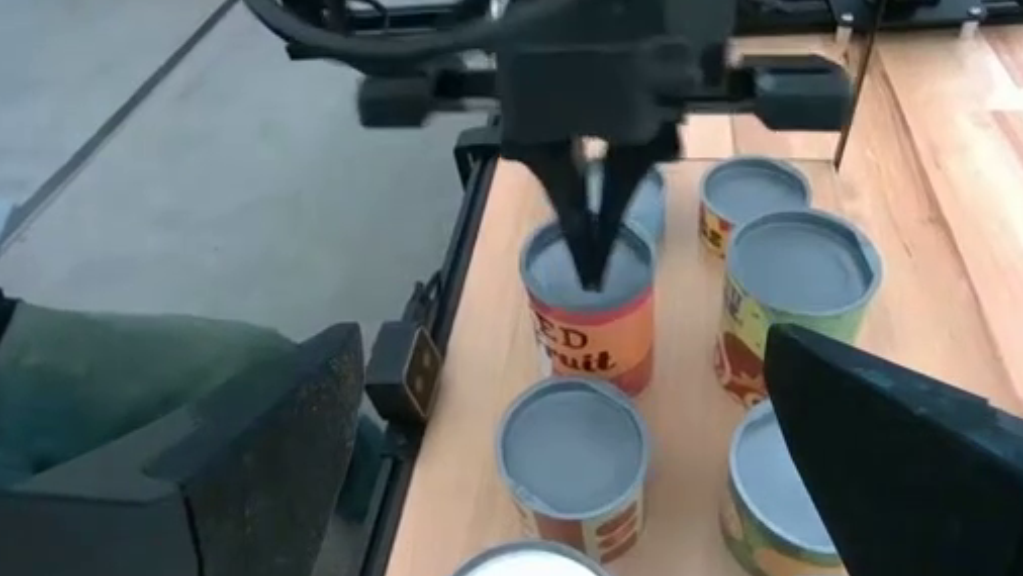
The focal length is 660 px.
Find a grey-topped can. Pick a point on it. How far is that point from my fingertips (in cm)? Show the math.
Where the fingertips would meet: pixel (577, 348), depth: about 10.9 cm
Grey-topped can: pixel (573, 433), depth: about 28.6 cm
Forward = object depth - fingertip depth = 28.6 - 10.9 = 17.7 cm
Right of the fingertips: about 1.5 cm
Down from the fingertips: about 6.7 cm
Total distance = sqrt(forward^2 + right^2 + down^2) = sqrt(17.7^2 + 1.5^2 + 6.7^2) = 19.0 cm
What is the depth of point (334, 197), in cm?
186.5
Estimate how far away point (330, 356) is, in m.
0.090
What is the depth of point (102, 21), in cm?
299.9
